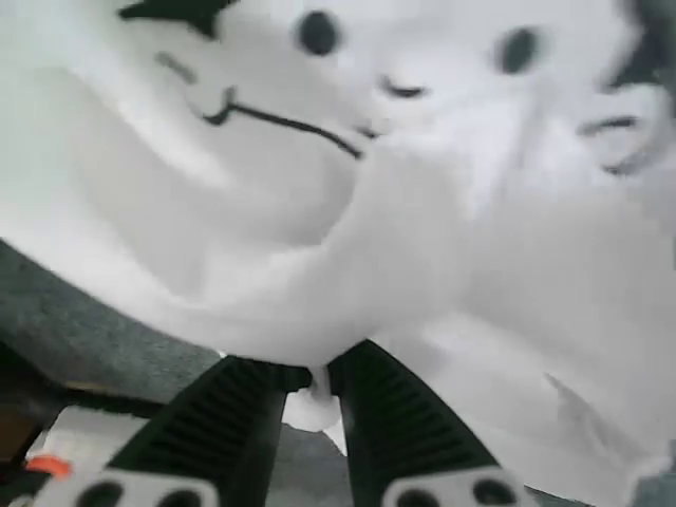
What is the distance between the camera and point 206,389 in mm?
98

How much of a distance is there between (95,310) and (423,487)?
0.573 ft

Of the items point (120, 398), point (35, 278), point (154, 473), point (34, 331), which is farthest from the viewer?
point (120, 398)

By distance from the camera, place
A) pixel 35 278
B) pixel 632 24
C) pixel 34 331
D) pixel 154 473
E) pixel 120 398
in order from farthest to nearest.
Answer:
1. pixel 120 398
2. pixel 34 331
3. pixel 35 278
4. pixel 632 24
5. pixel 154 473

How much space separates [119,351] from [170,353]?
25 mm

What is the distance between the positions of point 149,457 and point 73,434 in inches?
7.91

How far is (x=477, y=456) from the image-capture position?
8.5 centimetres

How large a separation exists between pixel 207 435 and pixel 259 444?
0.033ft

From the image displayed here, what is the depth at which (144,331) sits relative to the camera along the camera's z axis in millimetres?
206

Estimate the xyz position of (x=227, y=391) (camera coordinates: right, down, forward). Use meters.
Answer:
(-0.025, 0.029, 0.099)

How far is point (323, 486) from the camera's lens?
26.2 centimetres

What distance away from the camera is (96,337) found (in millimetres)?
214

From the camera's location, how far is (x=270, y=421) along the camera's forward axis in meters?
0.100

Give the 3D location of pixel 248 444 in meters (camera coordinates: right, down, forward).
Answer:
(-0.018, 0.035, 0.088)

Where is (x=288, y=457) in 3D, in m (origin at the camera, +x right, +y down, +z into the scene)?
(-0.031, 0.106, 0.248)

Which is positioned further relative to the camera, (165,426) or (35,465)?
(35,465)

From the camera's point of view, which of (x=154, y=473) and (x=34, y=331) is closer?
(x=154, y=473)

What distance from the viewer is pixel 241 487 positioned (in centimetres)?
8.1

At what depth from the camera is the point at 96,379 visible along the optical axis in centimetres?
23.5

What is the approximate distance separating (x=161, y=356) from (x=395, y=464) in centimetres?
16.0

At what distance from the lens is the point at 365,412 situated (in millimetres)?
99

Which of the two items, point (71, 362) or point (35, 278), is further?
point (71, 362)
